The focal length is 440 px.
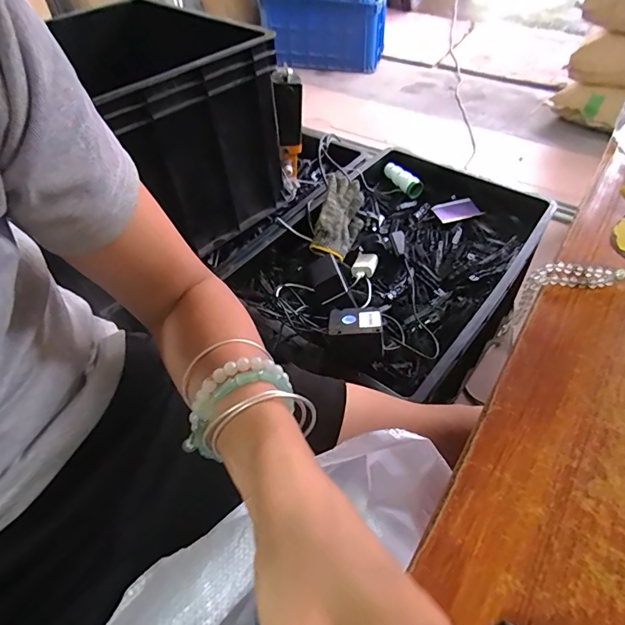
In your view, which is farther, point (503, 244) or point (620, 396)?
point (503, 244)

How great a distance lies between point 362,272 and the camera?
32.46 inches

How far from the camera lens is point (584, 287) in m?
0.34

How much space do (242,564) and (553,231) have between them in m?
1.30

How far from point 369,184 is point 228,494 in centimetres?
79.7

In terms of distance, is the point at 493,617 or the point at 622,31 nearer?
the point at 493,617

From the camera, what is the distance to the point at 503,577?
21.7 centimetres

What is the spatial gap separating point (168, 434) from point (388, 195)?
0.78m

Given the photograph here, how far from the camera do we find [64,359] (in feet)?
1.02

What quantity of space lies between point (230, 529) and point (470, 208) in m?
0.85

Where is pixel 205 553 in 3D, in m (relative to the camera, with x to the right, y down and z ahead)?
(-0.065, 0.148, 0.280)

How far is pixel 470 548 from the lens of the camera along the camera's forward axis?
0.23m

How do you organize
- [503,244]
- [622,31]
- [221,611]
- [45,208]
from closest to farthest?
[45,208] < [221,611] < [503,244] < [622,31]

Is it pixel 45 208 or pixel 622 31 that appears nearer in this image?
pixel 45 208

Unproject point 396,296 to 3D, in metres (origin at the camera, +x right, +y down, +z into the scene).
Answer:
(0.155, -0.030, 0.806)

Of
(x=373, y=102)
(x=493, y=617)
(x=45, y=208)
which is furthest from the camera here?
(x=373, y=102)

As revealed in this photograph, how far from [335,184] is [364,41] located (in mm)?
1559

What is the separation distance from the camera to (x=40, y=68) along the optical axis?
202mm

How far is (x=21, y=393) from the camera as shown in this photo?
0.922 ft

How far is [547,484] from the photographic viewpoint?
0.799ft

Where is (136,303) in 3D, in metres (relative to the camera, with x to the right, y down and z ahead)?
(-0.124, -0.007, 0.320)

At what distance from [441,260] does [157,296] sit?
667 millimetres

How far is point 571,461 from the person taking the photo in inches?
9.94
